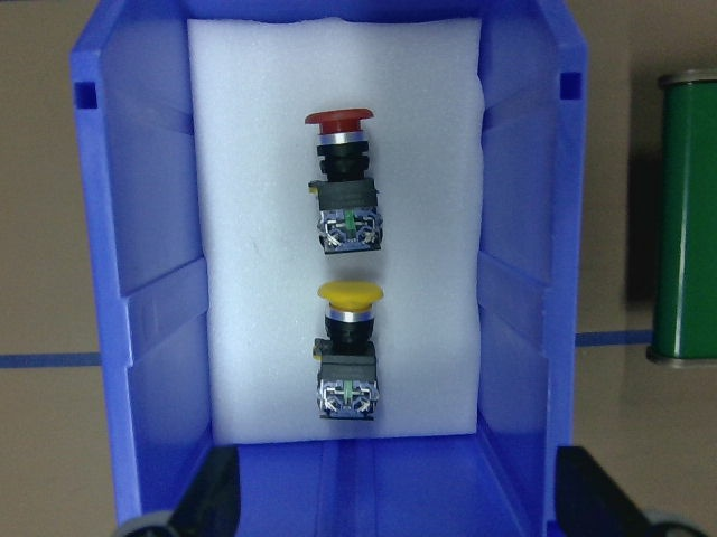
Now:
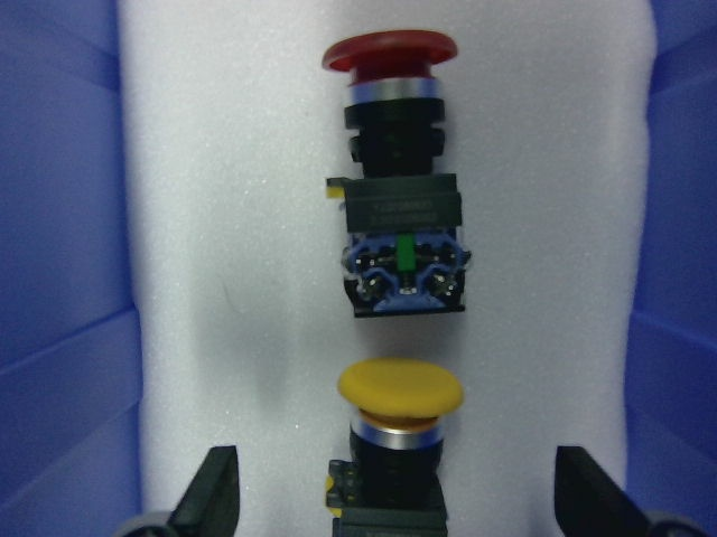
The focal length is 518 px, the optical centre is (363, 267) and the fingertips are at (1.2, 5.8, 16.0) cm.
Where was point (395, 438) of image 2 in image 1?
[347, 315]
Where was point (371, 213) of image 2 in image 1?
[331, 200]
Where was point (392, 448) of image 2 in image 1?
[345, 321]
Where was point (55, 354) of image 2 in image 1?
[162, 282]
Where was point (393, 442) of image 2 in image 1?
[346, 318]
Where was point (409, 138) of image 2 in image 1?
[350, 162]
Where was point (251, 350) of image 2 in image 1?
[269, 278]
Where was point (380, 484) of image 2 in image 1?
[341, 343]
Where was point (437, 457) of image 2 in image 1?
[371, 327]
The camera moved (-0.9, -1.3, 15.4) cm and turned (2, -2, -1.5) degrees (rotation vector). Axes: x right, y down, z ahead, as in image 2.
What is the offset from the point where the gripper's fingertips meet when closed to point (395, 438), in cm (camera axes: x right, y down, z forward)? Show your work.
In image 1: (347, 315)
Lens distortion: small
Without the rotation = (347, 315) rotated by (-2, 2, 1.5) degrees = (364, 333)
Disparity in y = 333 − 438 = -105 px
Pixels from centre = 333 − 267 = 66 px
Depth = (focal length × move down − pixels from centre × move ahead) ÷ disparity = (518 × (-1.3) − 66 × 15.4) ÷ (-105) = (-673.4 − 1016.4) ÷ (-105) = -1689.8 ÷ (-105) = 16.1 cm
Right of the camera = (x − centre x) × depth ÷ focal length = (395 − 363) × 16.1 ÷ 518 = 1.0 cm
Down from the camera = (y − centre y) × depth ÷ focal length = (438 − 267) × 16.1 ÷ 518 = 5.3 cm
Offset = (right, down, depth) − fingertips = (1.0, 5.3, 16.1) − (1.2, 5.8, 16.0) = (-0.2, -0.5, 0.1) cm
If I closed now, would that point be between the fingertips? yes
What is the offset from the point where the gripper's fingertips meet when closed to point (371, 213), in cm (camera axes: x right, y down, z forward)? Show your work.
In image 1: (331, 200)
Lens distortion: small
Without the rotation = (331, 200) rotated by (-2, 2, 1.5) degrees = (351, 218)
Disparity in x = 351 − 371 = -20 px
Pixels from centre = 351 − 363 = -12 px
Depth = (focal length × move right − pixels from centre × move ahead) ÷ disparity = (518 × (-0.9) − (-12) × 15.4) ÷ (-20) = (-466.2 − (-184.8)) ÷ (-20) = -281.4 ÷ (-20) = 14.1 cm
Right of the camera = (x − centre x) × depth ÷ focal length = (371 − 363) × 14.1 ÷ 518 = 0.2 cm
Down from the camera = (y − centre y) × depth ÷ focal length = (213 − 267) × 14.1 ÷ 518 = -1.5 cm
Offset = (right, down, depth) − fingertips = (0.2, -1.5, 14.1) − (1.2, 5.8, 16.0) = (-1.0, -7.3, -1.9) cm
If I closed now, would that point be between the fingertips? no
